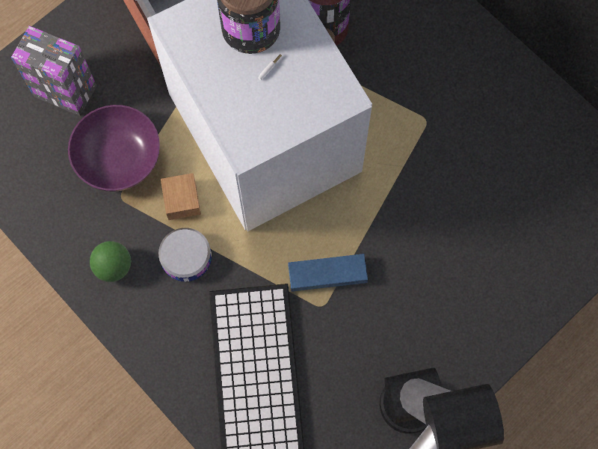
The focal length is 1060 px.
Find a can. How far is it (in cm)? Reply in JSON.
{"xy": [185, 254], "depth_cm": 172.9}
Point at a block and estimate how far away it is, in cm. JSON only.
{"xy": [327, 272], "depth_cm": 173.1}
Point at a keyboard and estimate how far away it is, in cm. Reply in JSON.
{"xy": [256, 368], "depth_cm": 169.3}
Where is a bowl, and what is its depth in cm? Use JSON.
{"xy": [113, 147], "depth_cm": 181.9}
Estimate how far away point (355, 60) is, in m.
1.871
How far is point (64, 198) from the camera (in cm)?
179.7
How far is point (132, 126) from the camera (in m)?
1.818
